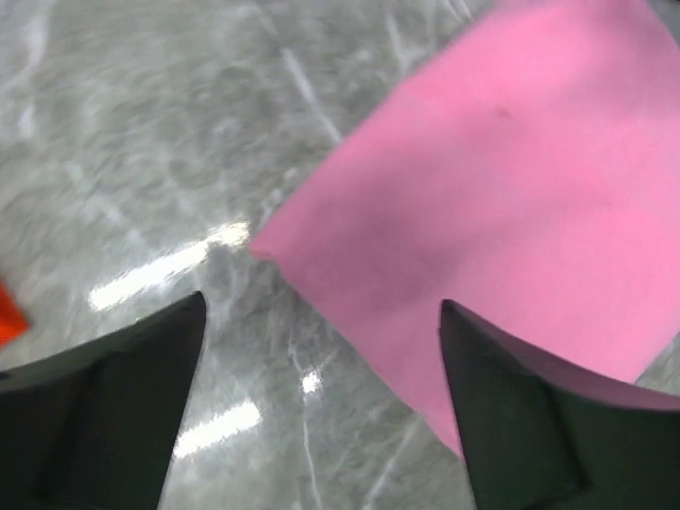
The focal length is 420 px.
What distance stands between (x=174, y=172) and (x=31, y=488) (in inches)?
7.14

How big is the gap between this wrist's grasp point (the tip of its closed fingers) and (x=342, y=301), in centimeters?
9.3

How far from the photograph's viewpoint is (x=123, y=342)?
3.86 inches

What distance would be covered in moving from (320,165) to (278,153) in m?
0.02

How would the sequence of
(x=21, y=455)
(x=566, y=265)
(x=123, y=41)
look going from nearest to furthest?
(x=21, y=455), (x=123, y=41), (x=566, y=265)

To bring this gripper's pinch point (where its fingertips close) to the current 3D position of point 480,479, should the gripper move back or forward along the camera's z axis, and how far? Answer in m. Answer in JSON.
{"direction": "back", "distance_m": 0.042}

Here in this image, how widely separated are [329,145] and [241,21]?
0.268ft

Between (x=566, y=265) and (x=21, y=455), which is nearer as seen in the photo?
(x=21, y=455)

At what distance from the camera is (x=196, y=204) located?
8.99 inches

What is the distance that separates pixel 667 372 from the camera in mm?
281

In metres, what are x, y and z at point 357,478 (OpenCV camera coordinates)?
(0.012, 0.135, 0.252)

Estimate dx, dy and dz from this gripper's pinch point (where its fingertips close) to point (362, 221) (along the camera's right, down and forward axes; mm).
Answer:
(20, -38, 86)

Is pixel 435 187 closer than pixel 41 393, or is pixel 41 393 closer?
pixel 41 393

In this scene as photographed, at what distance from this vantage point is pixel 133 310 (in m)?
0.23

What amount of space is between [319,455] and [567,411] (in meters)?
0.21

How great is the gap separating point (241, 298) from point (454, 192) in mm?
134

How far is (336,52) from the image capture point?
0.23 metres

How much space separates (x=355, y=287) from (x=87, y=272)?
14.6 cm

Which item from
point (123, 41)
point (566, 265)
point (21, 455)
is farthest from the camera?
point (566, 265)

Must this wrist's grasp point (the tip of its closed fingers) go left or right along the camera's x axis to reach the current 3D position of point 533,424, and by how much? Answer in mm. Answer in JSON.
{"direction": "right", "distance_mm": 43}

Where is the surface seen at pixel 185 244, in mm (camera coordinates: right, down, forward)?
(-84, -7, 229)

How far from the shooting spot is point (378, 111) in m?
0.24

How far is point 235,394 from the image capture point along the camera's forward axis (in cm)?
23.8

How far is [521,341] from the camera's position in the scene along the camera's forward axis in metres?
0.10

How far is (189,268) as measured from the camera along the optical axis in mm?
230

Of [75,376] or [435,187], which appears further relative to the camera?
[435,187]

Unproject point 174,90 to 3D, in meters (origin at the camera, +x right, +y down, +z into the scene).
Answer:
(-0.089, -0.090, 0.223)
